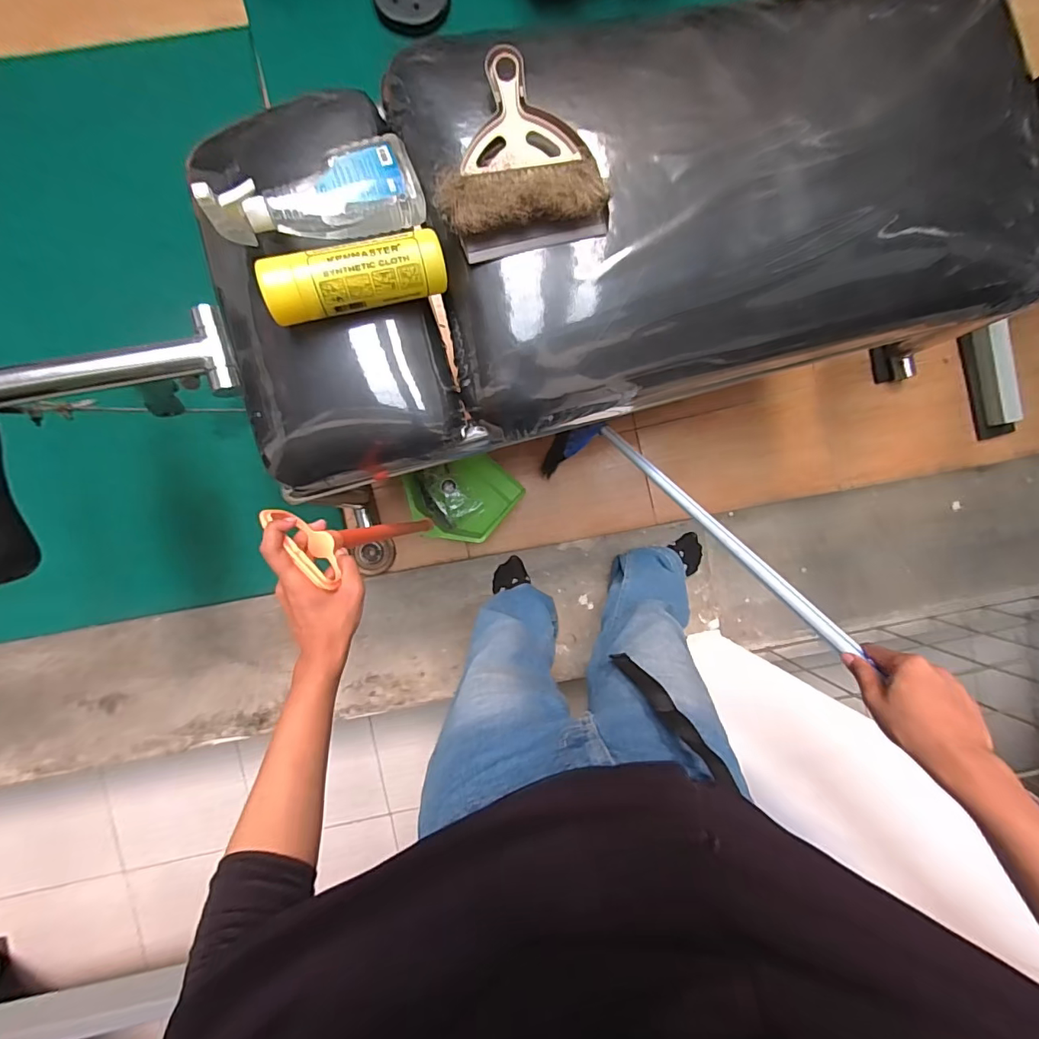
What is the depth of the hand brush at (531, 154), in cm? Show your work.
Edges: (501, 44), (501, 257)
True size parallel to the image plane ≈ 22.8 cm
Size in the image = 257 - 44 = 213 px
Focal length ≈ 490 px
Distance from the camera = focal length * true size / size in the image = 490 * 22.8 / 213 = 52.5 cm
